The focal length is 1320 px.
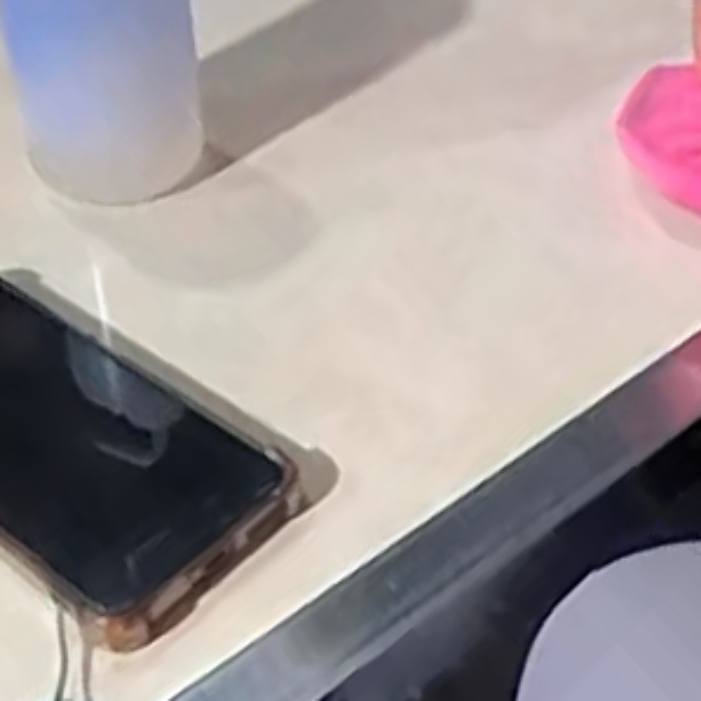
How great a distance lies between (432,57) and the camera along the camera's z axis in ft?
1.940

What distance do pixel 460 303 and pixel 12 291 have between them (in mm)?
156

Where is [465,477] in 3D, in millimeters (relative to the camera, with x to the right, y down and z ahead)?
(34, 37, 398)

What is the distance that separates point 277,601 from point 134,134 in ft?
0.669

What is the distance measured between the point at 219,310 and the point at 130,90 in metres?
0.093

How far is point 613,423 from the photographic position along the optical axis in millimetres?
415

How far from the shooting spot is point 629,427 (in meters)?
0.414

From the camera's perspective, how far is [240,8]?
0.652 m

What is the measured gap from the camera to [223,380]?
428 mm

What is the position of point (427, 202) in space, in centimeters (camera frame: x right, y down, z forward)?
(3.0, -5.7, 50.8)

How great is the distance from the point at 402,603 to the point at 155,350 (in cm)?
12.6

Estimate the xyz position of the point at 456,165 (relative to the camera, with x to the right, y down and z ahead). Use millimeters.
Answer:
(42, -74, 528)

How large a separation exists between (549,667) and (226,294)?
0.170 m

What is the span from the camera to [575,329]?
0.447m

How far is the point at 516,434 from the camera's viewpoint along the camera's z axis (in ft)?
1.349

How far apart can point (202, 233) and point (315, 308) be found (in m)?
0.063

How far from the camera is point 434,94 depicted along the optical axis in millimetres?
568

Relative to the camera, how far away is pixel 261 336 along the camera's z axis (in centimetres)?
44.6
